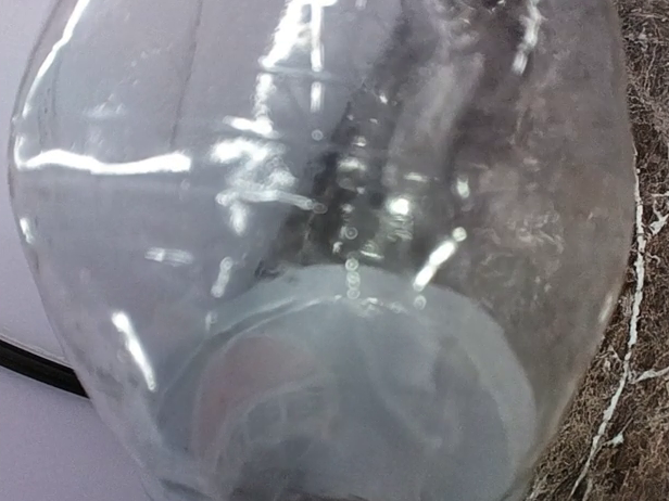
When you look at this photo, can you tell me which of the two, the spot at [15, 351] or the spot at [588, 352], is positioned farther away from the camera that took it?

the spot at [15, 351]

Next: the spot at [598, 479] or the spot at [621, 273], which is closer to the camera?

the spot at [598, 479]

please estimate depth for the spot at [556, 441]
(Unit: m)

0.199 m

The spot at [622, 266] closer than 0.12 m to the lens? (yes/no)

no

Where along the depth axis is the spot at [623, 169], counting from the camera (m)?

0.234 m

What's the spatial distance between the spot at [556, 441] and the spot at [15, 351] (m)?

0.678 m

